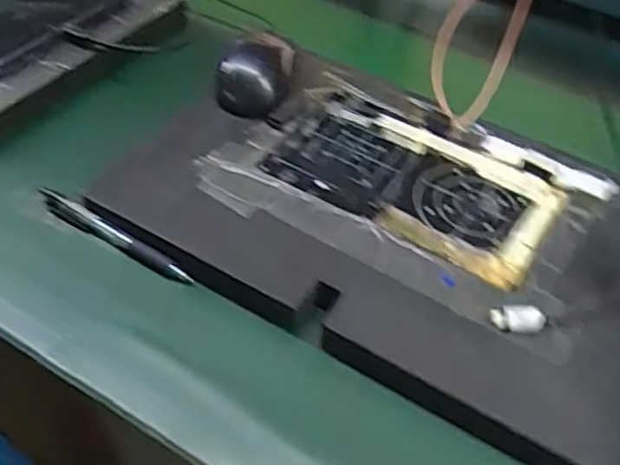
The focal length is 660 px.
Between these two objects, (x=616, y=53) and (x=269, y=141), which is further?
(x=616, y=53)

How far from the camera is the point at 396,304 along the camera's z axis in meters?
0.419

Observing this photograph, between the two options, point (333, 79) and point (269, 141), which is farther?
point (333, 79)

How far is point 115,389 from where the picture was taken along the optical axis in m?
0.392

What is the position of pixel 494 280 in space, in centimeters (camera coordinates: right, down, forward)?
(12.5, 3.3, 44.3)

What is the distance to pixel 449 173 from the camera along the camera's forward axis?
510 millimetres

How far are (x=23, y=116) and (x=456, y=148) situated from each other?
1.161 ft

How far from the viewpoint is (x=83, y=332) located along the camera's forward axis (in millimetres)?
413

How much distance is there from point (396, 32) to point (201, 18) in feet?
0.710

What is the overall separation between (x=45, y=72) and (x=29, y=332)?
0.821 ft

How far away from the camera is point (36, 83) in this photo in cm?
55.6

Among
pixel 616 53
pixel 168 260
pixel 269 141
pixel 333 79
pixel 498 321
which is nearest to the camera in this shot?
pixel 498 321

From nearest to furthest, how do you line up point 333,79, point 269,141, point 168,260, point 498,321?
1. point 498,321
2. point 168,260
3. point 269,141
4. point 333,79

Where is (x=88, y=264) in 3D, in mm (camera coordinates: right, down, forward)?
(-154, 22, 456)

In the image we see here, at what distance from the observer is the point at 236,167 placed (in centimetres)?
49.2

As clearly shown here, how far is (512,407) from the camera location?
1.240 ft

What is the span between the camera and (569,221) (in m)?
0.484

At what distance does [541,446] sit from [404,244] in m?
0.156

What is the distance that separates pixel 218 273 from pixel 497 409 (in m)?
0.194

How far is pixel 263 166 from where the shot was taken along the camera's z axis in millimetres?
495

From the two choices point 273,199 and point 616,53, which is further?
point 616,53

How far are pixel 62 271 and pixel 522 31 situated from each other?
0.629 meters

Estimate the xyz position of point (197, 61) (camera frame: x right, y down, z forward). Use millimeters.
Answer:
(-102, -155, 594)
